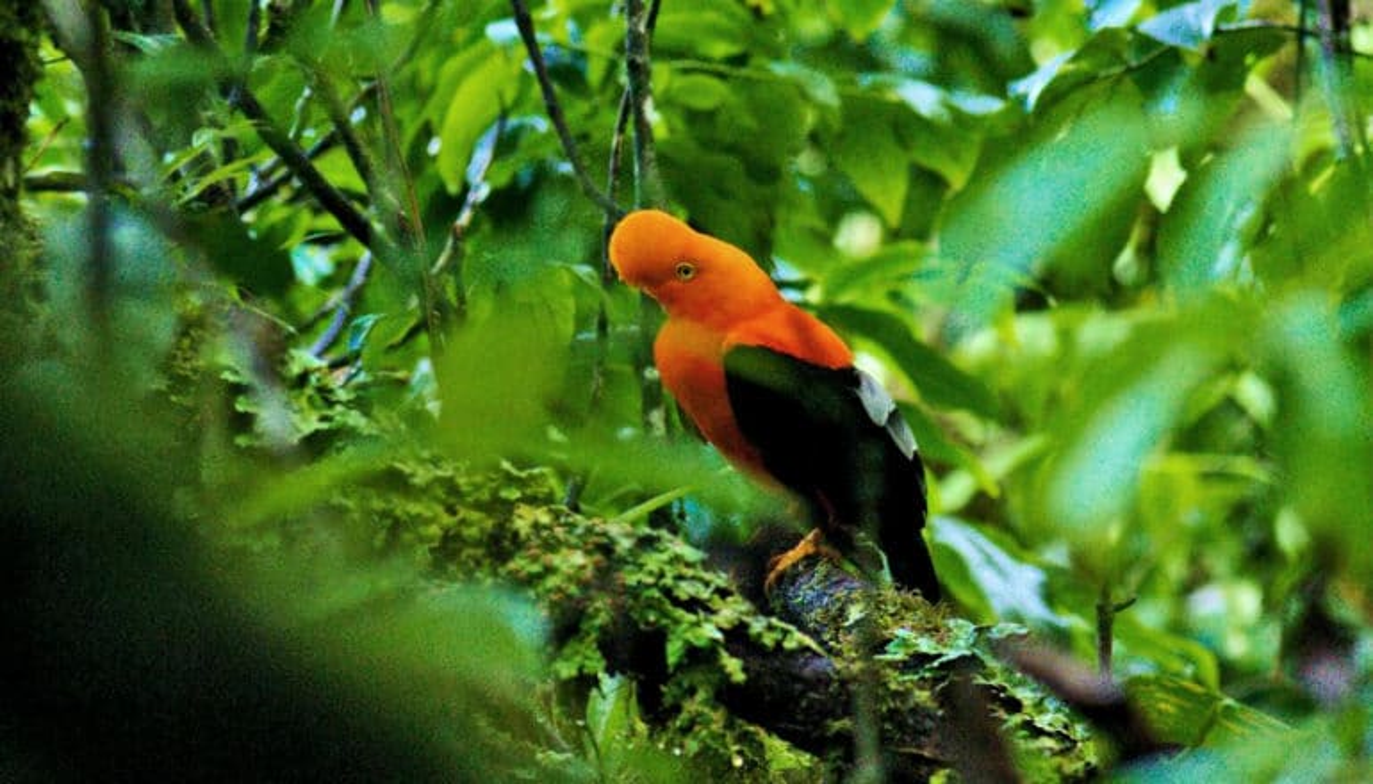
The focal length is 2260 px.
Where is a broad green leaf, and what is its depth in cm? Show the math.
Position in the image: (1049, 202)
Opposite edges: (954, 302), (1140, 113)
Span in pixels = √((1140 - 954)² + (302 - 113)²) = 265 px
Actual span ≈ 10.7 cm
Distance from the camera = focal length × actual span / span in pixels = 2260 × 10.7 / 265 = 91.3 cm
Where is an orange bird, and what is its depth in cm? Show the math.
Position in the image: (778, 392)
Opposite edges: (628, 218), (938, 596)
Span in pixels = √((938 - 628)² + (596 - 218)²) = 489 px
Actual span ≈ 30.7 cm
Distance from the camera = focal length × actual span / span in pixels = 2260 × 30.7 / 489 = 141.9 cm
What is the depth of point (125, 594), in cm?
70.0
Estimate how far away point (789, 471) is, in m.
1.425
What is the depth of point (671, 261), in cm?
138.8
